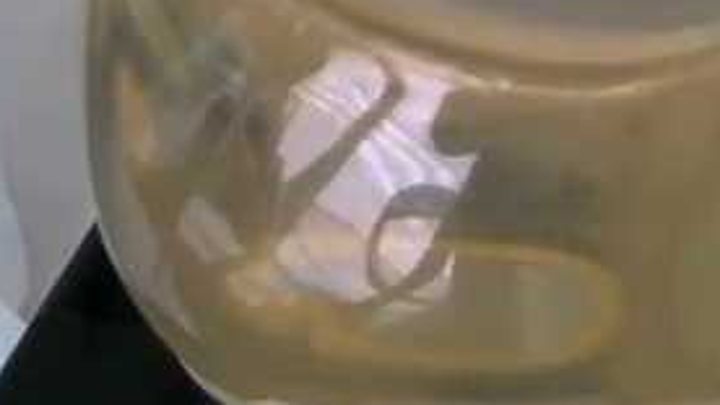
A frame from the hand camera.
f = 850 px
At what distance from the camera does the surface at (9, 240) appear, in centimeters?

approx. 18.8 cm

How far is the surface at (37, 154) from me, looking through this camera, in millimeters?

approx. 189 mm

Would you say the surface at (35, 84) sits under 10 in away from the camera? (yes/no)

yes

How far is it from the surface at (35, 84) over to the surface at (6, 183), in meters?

approx. 0.022 m

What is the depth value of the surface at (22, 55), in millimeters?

approx. 180 mm

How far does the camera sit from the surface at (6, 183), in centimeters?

approx. 18.2 cm

